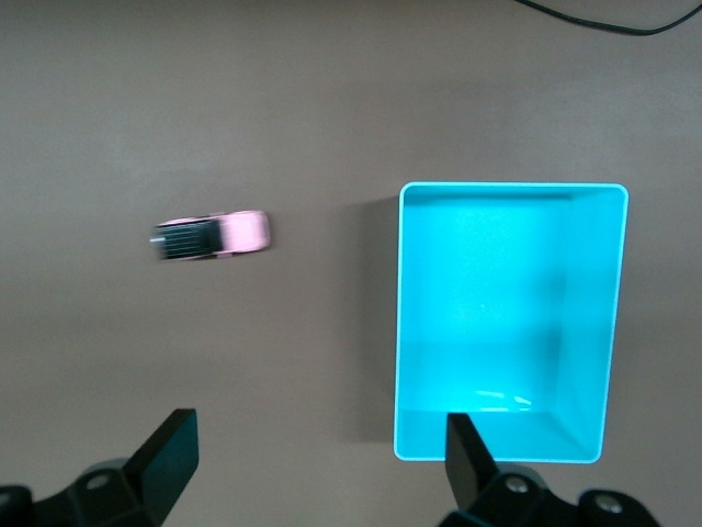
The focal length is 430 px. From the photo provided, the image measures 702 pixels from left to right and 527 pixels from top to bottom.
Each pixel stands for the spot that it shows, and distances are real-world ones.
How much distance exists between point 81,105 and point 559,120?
60.9 centimetres

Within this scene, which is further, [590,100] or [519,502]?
[590,100]

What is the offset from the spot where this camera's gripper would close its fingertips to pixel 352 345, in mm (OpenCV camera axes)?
(9, 49, 415)

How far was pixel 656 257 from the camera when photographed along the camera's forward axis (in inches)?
21.63

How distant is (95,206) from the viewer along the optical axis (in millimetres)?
560

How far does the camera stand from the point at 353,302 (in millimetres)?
570

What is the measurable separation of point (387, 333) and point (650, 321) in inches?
13.87

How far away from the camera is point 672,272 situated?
55.2 cm

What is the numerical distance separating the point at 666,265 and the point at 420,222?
328 mm

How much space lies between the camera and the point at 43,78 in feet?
1.763

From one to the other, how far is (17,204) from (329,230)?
42.1 cm

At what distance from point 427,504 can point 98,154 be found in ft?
2.176

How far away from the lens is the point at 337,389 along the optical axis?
0.589m

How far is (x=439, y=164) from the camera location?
54.0 cm

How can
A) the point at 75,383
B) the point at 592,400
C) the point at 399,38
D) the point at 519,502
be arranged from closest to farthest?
the point at 519,502
the point at 592,400
the point at 399,38
the point at 75,383

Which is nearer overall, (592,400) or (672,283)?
(592,400)

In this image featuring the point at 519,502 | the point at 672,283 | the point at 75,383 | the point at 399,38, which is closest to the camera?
the point at 519,502

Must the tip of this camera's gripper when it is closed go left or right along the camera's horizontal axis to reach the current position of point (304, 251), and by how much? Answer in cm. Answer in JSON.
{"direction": "left", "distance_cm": 5.4}

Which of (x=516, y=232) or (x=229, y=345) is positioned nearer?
(x=516, y=232)

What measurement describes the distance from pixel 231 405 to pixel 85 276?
269 millimetres

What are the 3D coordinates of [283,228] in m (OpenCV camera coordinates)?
(-0.092, -0.048, 0.558)

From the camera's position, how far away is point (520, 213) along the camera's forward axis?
1.784 feet

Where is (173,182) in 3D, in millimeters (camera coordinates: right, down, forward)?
(-235, -108, 553)

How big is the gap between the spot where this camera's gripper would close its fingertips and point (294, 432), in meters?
0.476

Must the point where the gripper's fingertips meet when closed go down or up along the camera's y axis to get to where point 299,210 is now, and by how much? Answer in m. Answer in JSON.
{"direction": "up", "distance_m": 0.131}

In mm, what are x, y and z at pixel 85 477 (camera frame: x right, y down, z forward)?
(-67, 53, 105)

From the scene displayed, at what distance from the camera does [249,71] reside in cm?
52.9
